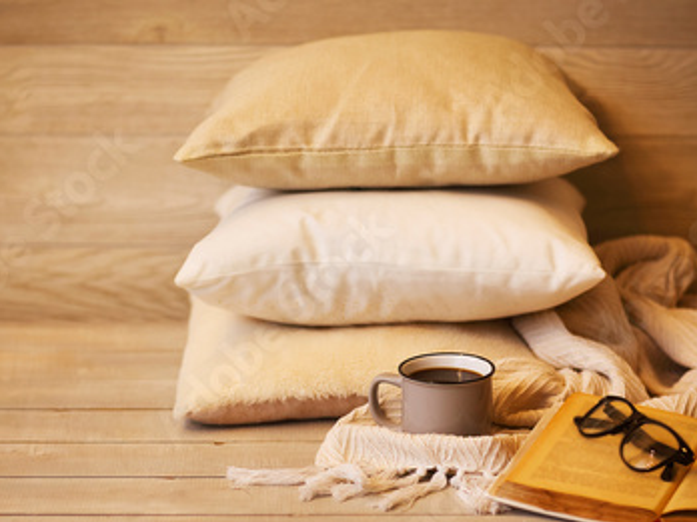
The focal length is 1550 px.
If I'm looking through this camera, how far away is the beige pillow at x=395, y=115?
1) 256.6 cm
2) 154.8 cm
2
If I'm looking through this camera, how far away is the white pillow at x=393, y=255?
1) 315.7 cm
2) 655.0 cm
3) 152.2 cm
3
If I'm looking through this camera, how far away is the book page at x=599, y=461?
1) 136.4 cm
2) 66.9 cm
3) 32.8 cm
1
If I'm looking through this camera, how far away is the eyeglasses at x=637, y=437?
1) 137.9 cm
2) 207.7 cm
1
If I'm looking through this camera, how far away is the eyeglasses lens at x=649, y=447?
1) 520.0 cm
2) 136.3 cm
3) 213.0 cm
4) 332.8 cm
2
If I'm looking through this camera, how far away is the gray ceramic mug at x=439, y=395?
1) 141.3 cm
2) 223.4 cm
1
